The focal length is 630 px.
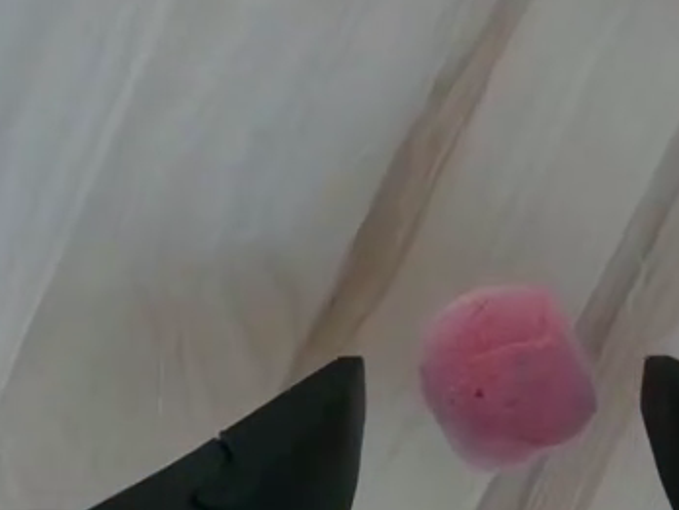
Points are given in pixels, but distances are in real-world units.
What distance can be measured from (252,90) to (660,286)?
0.290 ft

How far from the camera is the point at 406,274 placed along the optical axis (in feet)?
0.403

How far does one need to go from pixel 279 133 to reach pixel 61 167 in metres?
0.040

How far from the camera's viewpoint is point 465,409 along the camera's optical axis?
11.0 centimetres

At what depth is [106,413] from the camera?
0.129 m

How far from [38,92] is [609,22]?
10.6cm

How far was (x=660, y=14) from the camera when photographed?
11.5cm

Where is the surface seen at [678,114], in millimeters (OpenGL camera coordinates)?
(67, 28, -117)

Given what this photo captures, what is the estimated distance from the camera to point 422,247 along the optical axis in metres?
0.122

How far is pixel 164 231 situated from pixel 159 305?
14 mm

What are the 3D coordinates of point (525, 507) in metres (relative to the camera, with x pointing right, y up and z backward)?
(0.039, -0.053, -0.126)

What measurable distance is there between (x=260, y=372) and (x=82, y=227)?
4.2 centimetres

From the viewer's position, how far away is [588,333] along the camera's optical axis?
12.2 cm

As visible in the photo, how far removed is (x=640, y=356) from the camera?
0.400ft

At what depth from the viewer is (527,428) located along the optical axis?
108 mm

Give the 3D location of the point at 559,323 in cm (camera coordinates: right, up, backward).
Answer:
(4.2, -1.3, -11.6)

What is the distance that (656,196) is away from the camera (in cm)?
11.8
